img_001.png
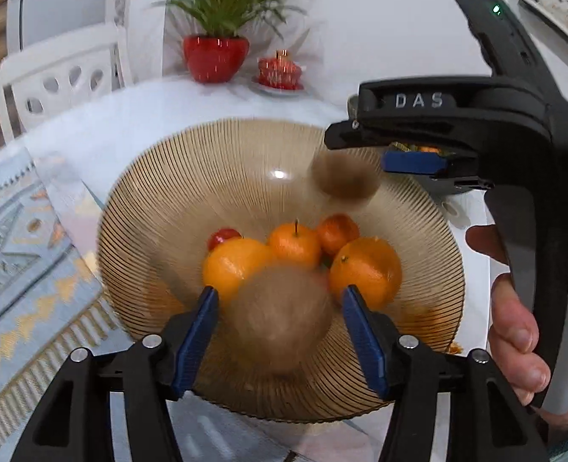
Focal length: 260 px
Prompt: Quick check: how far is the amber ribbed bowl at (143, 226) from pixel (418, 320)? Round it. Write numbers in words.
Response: twenty-two centimetres

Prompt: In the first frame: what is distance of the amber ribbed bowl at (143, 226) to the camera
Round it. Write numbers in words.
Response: eighteen centimetres

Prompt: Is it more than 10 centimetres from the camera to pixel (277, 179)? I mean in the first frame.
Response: yep

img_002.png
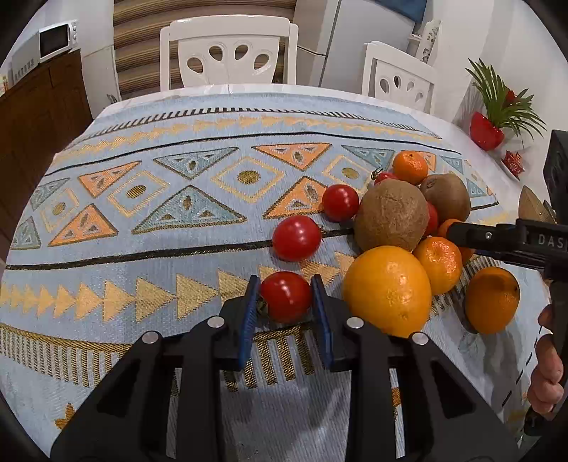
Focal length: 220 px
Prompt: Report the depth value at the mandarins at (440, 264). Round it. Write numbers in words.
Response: twelve centimetres

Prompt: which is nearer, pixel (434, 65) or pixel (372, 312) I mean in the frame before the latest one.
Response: pixel (372, 312)

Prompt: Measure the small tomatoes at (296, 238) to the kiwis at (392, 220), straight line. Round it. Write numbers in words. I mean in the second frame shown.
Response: six centimetres

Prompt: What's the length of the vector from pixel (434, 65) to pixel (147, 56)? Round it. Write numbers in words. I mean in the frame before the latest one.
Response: sixty-nine centimetres

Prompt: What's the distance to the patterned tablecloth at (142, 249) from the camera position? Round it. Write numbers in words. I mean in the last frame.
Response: thirteen centimetres

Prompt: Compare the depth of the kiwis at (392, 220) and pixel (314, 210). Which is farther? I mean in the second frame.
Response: pixel (314, 210)

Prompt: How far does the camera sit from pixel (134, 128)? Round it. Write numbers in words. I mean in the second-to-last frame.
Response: thirty-four centimetres

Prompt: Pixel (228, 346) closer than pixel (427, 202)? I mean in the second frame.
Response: yep

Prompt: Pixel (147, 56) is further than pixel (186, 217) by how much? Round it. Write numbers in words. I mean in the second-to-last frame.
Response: twenty-nine centimetres

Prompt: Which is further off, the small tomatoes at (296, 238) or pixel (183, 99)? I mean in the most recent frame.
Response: pixel (183, 99)

